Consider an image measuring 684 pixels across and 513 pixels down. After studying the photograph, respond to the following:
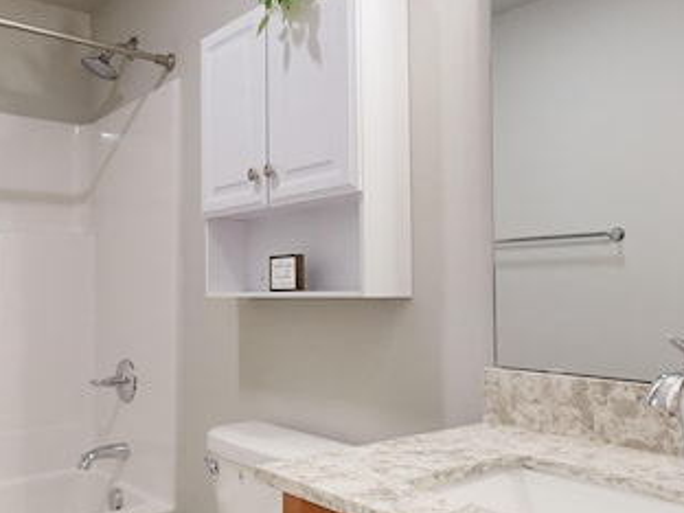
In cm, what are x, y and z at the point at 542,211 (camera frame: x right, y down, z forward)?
(36, -8, 129)

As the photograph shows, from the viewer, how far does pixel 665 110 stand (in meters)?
1.17

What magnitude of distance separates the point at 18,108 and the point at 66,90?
242 mm

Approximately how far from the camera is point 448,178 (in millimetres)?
1404

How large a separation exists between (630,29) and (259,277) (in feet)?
3.45

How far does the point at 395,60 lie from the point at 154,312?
1323 millimetres

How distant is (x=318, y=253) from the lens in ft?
5.34

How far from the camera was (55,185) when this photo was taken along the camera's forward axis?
270 cm

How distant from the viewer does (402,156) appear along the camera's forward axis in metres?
1.44

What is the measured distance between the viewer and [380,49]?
4.61ft

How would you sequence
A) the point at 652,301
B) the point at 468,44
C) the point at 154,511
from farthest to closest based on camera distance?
the point at 154,511 → the point at 468,44 → the point at 652,301

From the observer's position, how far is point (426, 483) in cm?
96

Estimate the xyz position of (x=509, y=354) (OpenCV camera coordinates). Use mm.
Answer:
(309, 186, 1297)

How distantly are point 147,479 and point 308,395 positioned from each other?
36.1 inches

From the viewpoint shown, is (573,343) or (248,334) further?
(248,334)

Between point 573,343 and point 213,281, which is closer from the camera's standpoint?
point 573,343

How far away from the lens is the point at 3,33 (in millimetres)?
2566

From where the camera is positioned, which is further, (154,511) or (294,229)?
(154,511)

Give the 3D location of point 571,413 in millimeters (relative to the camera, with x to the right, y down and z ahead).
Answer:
(392, 277, 1215)

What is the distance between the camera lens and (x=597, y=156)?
4.10 feet

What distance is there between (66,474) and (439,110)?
2.13 m

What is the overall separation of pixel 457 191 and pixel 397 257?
0.18 m

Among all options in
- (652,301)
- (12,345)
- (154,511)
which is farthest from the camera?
(12,345)
